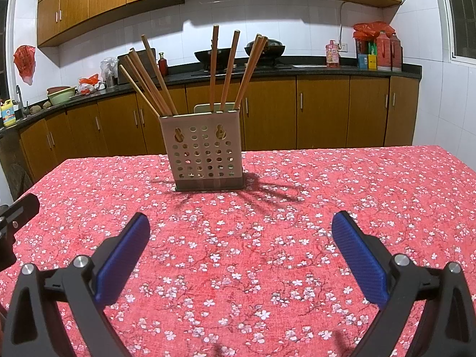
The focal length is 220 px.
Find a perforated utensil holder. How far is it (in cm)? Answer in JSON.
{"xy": [203, 143], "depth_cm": 35.7}
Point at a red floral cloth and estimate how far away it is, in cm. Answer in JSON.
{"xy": [241, 291], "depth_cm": 20.3}
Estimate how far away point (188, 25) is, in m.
1.740
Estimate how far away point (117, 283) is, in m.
0.065
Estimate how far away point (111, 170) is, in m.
0.484
